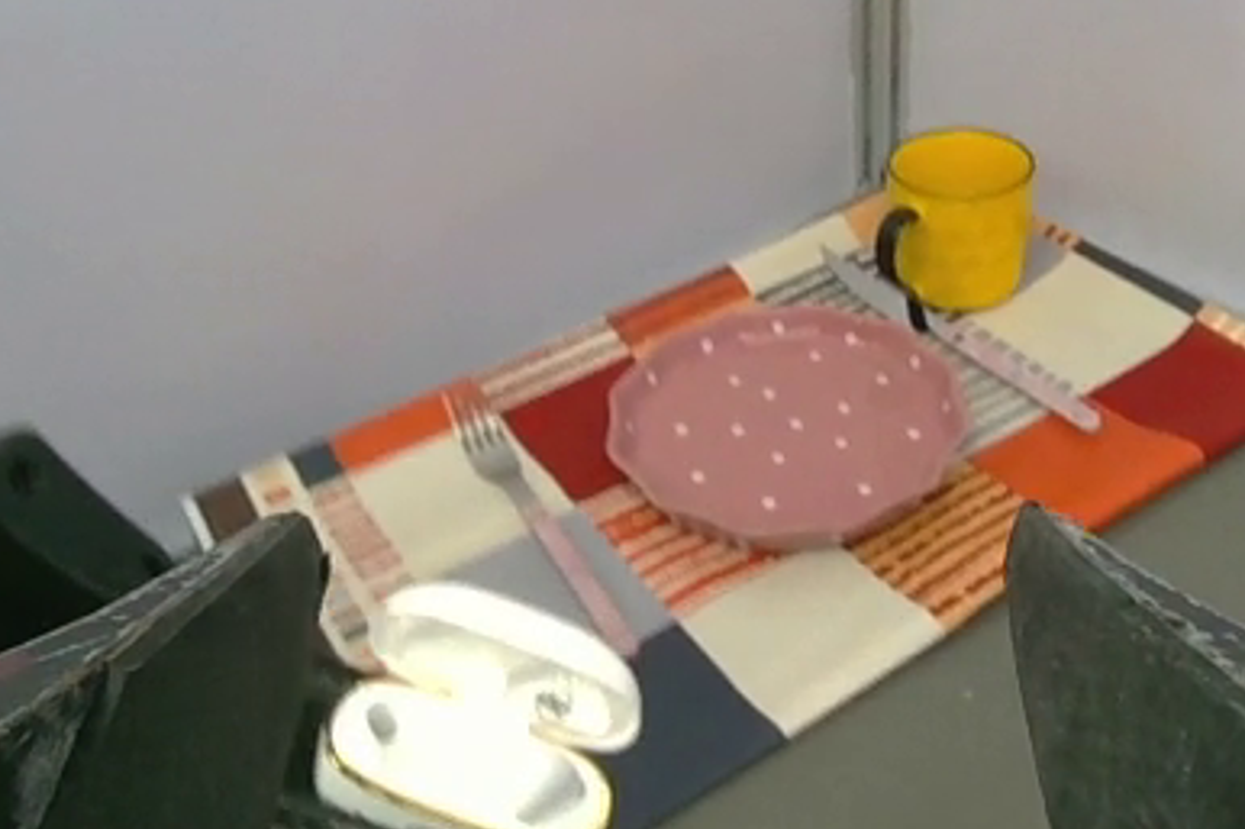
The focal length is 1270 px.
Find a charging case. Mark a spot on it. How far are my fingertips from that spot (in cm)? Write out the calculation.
Where the fingertips would meet: at (664, 540), depth ≈ 14.9 cm
Charging case: at (462, 746), depth ≈ 22.7 cm
Forward = object depth − fingertip depth = 22.7 − 14.9 = 7.8 cm
Right of the fingertips ≈ -3.8 cm
Down from the fingertips ≈ 4.8 cm
Total distance = √(forward² + right² + down²) = √(7.8² + (-3.8)² + 4.8²) = 9.9 cm
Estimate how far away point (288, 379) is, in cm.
73.5
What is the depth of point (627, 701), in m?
0.234
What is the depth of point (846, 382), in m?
0.730
